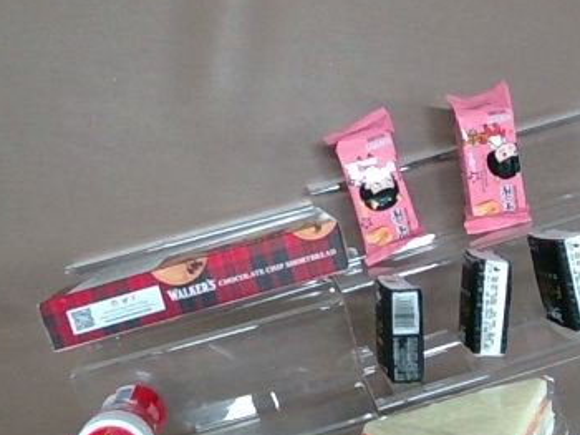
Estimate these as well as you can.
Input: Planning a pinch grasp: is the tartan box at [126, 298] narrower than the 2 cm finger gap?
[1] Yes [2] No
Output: [2] No
